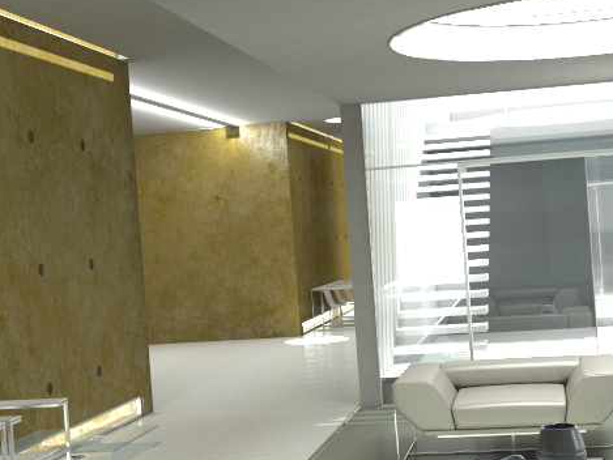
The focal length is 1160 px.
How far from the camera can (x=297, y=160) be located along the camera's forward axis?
18.5 m

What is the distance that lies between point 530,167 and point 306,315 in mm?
8741

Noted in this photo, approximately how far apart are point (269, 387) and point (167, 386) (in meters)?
1.37

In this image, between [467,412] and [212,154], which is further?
[212,154]

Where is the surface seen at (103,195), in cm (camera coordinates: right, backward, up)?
(-176, -1013, 30)

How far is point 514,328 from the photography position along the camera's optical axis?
10029 mm

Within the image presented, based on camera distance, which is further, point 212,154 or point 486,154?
point 212,154

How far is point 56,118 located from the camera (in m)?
9.26

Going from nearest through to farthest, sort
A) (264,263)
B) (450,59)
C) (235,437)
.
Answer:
(450,59) → (235,437) → (264,263)

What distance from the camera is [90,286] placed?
9.69 m

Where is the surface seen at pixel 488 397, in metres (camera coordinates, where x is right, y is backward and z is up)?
(1.19, -7.54, -1.10)

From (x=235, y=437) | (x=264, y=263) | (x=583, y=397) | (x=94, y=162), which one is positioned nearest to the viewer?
(x=583, y=397)

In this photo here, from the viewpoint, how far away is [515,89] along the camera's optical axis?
32.9 feet

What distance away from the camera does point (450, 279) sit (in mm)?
10170

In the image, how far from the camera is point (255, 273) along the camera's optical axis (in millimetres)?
17876

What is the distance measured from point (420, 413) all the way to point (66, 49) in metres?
4.32

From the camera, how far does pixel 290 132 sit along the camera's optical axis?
18.1m

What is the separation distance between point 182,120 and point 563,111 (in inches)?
306

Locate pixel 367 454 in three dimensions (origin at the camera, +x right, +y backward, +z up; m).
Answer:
(0.43, -8.14, -1.58)

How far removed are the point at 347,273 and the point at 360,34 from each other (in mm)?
15838

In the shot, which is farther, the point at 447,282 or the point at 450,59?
the point at 447,282

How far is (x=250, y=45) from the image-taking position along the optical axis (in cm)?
676

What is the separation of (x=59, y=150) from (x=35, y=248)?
95 cm
